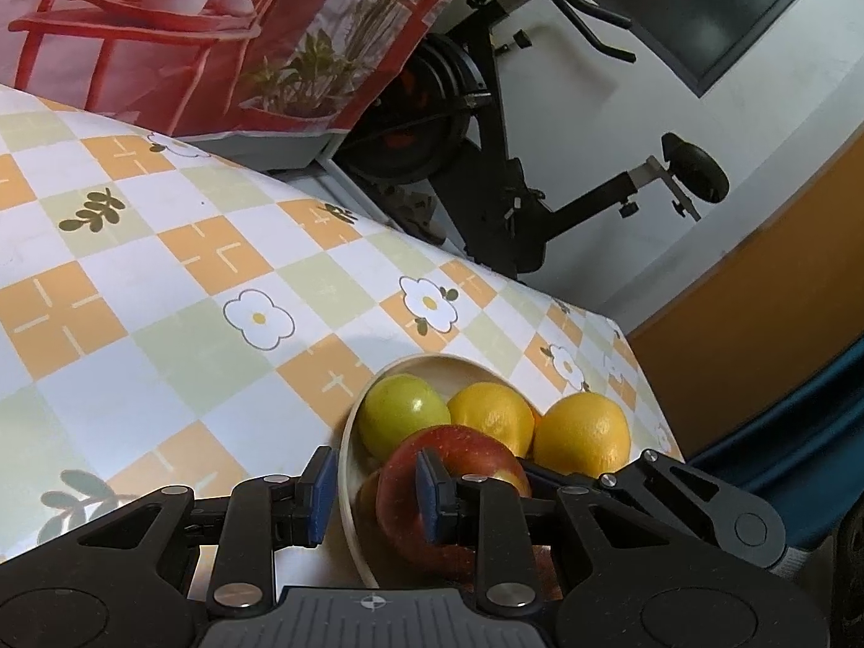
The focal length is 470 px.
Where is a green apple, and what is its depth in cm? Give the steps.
Location: (399, 411)
Edges: (359, 434), (433, 389)
Apparent size = sqrt((433 - 359)^2 + (434 - 389)^2) = 87 px
Physical size ≈ 4.2 cm
Depth = focal length * physical size / apparent size = 470 * 4.2 / 87 = 22.7 cm
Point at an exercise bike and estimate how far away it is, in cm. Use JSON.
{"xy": [483, 179], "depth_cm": 119.5}
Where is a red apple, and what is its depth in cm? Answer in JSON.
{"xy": [464, 451], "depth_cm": 16.0}
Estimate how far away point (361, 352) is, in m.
0.29
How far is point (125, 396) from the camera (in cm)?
18.8
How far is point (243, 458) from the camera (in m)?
0.21
